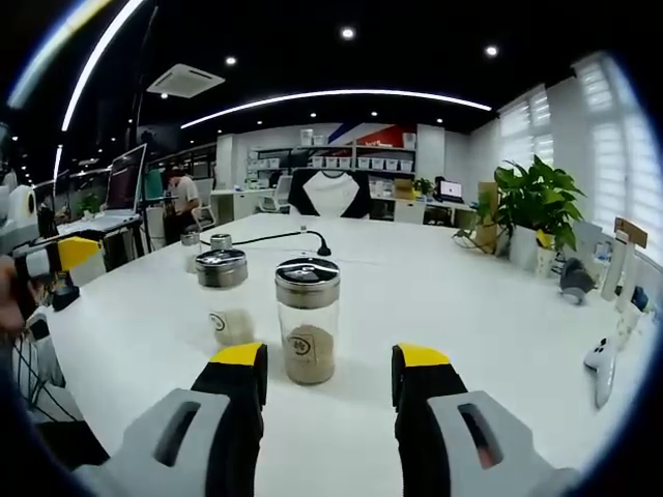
Between the white table located at [466, 300] and the shorter jar located at [223, 294], the one more in the foreground is the shorter jar.
Pixel [171, 293] sits 332 millimetres from the camera.
The z-distance from the camera to pixel [217, 159] is 5374 millimetres.
Pixel [357, 364] lies at roughly 221 millimetres from the camera.
